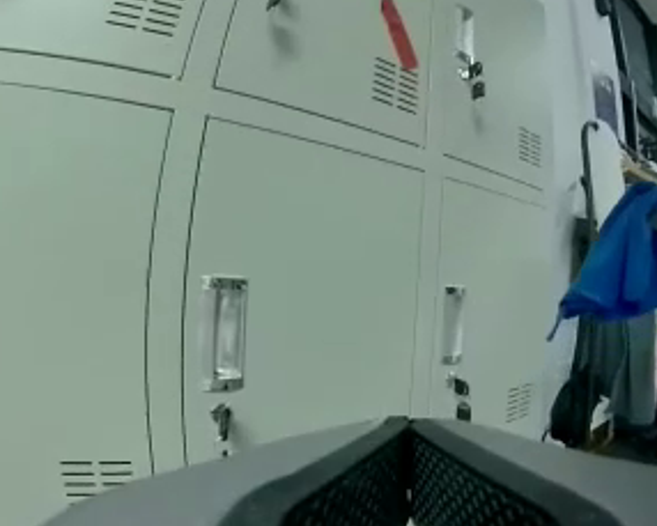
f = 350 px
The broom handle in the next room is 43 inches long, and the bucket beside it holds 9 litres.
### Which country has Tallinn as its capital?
Estonia

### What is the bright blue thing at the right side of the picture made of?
Fabric

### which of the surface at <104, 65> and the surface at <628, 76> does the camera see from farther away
the surface at <628, 76>

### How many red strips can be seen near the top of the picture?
One

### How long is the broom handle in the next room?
43 inches

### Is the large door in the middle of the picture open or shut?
Shut

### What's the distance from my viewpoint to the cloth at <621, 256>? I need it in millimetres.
265 millimetres

